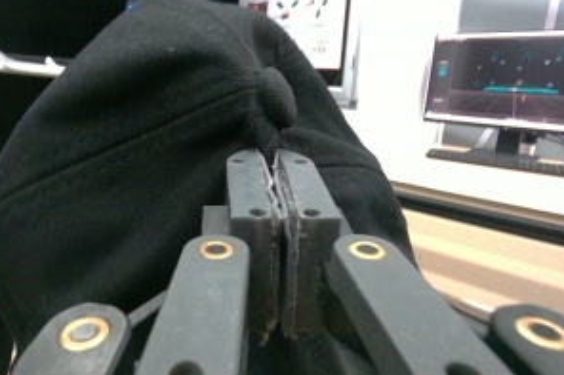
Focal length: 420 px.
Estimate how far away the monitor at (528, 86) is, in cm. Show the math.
True size: about 33.5 cm
Edges: (528, 33), (528, 130)
Size in pixels = 130 - 33 = 97 px
Depth = focal length * true size / size in pixels = 420 * 33.5 / 97 = 145.1 cm
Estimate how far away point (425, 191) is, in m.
1.111
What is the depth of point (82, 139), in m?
0.124
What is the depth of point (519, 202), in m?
1.024
